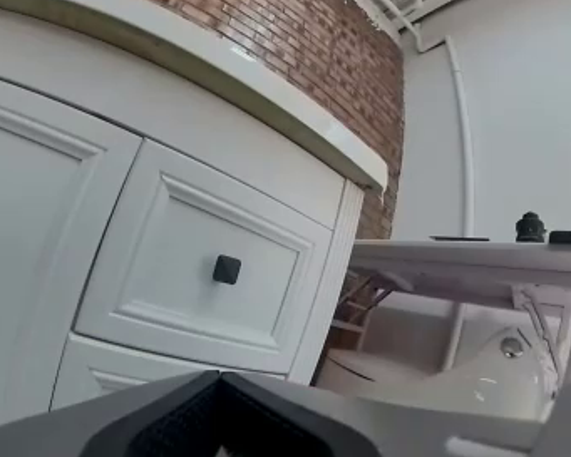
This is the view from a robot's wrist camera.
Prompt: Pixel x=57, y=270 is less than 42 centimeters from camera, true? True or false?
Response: true

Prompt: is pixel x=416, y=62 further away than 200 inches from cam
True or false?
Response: false

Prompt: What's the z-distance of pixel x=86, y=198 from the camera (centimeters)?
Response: 20.2

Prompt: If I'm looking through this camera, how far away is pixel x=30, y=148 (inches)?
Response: 6.6

